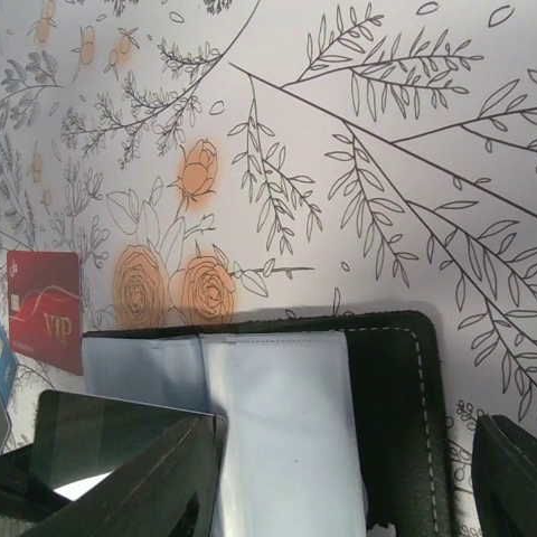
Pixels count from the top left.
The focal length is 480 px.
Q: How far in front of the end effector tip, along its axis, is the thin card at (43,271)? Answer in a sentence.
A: The approach depth from the fingertips to the thin card at (43,271) is about 131 millimeters.
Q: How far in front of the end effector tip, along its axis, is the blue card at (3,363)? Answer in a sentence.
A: The approach depth from the fingertips to the blue card at (3,363) is about 142 millimeters.
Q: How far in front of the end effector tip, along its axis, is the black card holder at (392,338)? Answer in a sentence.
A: The approach depth from the fingertips to the black card holder at (392,338) is about 18 millimeters.
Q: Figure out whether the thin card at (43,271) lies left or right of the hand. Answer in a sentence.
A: Relative to the gripper, the thin card at (43,271) is on the left.
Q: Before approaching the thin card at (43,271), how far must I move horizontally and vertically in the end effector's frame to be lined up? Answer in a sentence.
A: In the gripper frame, pointing the fingers straight at the thin card at (43,271) calls for a shift of 148 millimeters left and 26 millimeters down.
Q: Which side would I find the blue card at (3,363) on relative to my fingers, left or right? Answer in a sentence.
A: For alignment with the blue card at (3,363), the direction of travel is left.
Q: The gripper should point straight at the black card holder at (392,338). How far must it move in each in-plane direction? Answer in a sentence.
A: Lining the jaws up with the black card holder at (392,338) requires a translation of 9 millimeters right and 13 millimeters up.
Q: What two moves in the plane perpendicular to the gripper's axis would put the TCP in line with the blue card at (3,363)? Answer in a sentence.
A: Aligning the claw with the blue card at (3,363) in the tool frame takes 194 millimeters left and 88 millimeters down.
